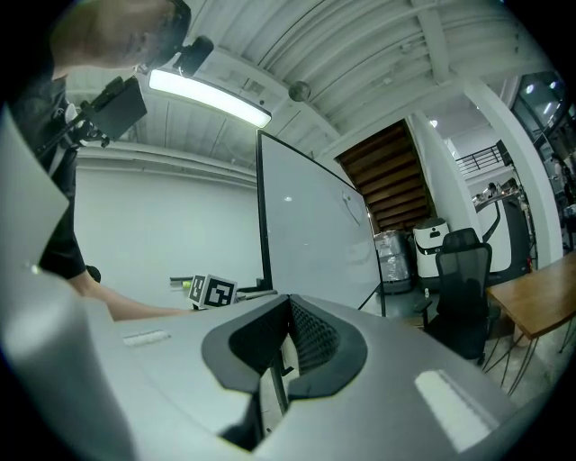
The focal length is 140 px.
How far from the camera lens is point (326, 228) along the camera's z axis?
2.039 ft

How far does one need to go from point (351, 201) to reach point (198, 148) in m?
2.187

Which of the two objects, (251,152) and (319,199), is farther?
(251,152)

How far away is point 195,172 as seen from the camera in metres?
1.768

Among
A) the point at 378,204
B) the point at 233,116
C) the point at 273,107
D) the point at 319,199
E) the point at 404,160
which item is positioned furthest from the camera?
the point at 378,204

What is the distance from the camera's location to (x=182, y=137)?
4.488 feet

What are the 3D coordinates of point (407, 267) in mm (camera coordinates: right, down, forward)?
(1844, 611, 1697)

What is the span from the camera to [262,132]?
49.7cm

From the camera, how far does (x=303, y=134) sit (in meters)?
1.757

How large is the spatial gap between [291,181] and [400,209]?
287.1 centimetres

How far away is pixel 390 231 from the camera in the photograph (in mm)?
1973

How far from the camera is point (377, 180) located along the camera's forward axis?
87.60 inches

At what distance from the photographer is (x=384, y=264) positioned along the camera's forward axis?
6.424ft

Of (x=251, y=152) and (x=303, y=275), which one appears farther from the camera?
(x=251, y=152)

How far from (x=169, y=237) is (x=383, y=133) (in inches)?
131.46

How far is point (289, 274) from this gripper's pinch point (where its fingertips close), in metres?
0.317

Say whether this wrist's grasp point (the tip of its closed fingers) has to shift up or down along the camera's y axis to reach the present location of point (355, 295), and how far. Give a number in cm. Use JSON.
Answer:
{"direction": "down", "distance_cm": 31.5}

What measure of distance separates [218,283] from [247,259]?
1.934 metres

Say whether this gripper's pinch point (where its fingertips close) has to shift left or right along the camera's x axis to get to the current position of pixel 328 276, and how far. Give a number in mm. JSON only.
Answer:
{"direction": "right", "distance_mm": 168}

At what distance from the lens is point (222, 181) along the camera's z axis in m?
2.023

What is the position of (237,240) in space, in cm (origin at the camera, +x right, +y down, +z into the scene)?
(-81.8, 18.7, 204.0)

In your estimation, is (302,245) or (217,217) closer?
(302,245)

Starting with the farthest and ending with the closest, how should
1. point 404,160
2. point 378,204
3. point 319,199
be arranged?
point 378,204, point 404,160, point 319,199

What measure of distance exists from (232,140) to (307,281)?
208.4 centimetres

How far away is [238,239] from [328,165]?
192.1 centimetres

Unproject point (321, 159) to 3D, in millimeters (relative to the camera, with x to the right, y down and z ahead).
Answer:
(512, -1097, 1995)

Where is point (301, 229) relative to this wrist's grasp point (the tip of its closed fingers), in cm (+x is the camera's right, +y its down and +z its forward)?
(5.3, -5.2, 39.9)
